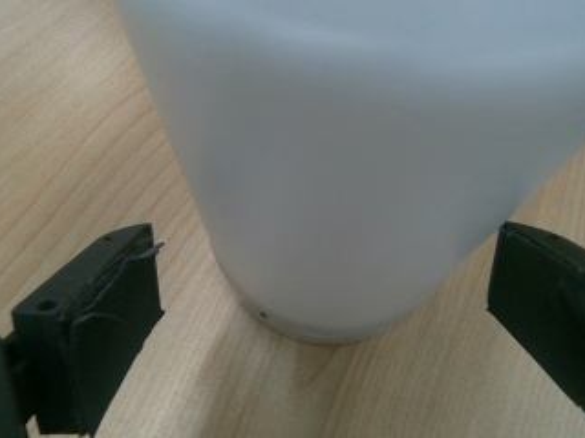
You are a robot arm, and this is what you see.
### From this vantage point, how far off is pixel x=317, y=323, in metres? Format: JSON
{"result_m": 0.122}

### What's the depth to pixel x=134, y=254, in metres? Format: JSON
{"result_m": 0.081}

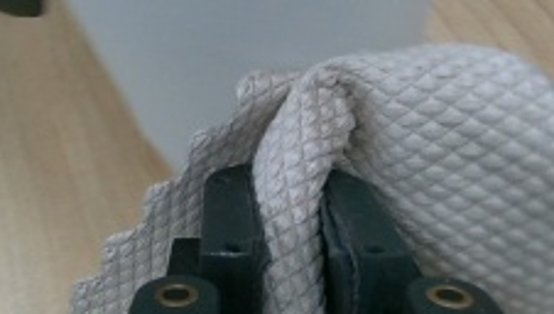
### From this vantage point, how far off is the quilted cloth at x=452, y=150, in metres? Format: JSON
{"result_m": 0.092}

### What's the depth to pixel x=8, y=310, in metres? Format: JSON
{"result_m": 0.153}

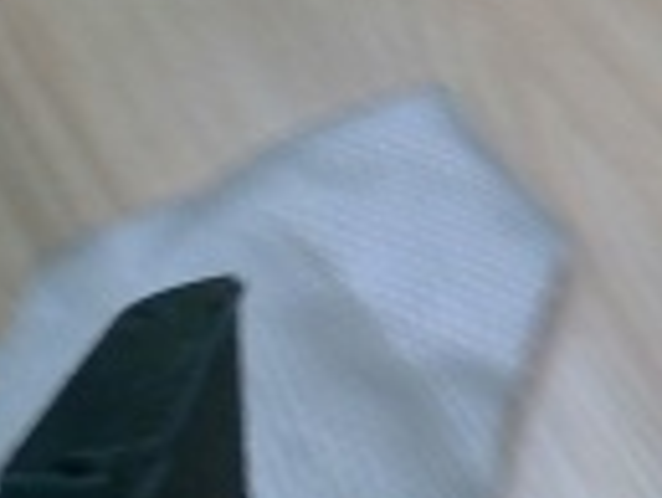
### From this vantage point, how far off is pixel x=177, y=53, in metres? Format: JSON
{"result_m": 0.295}

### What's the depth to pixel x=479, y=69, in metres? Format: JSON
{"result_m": 0.278}

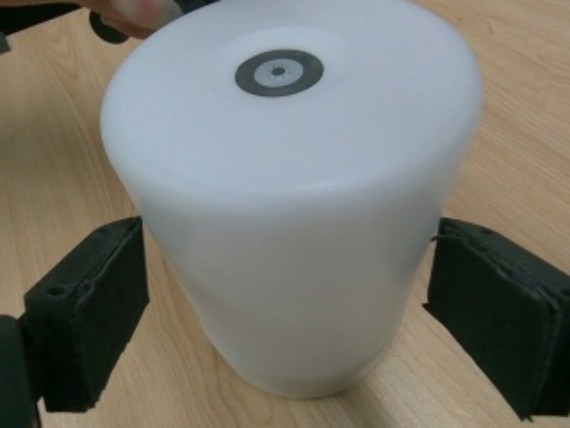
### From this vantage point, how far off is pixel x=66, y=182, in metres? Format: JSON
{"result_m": 0.243}

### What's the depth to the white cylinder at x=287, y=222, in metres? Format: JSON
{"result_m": 0.060}

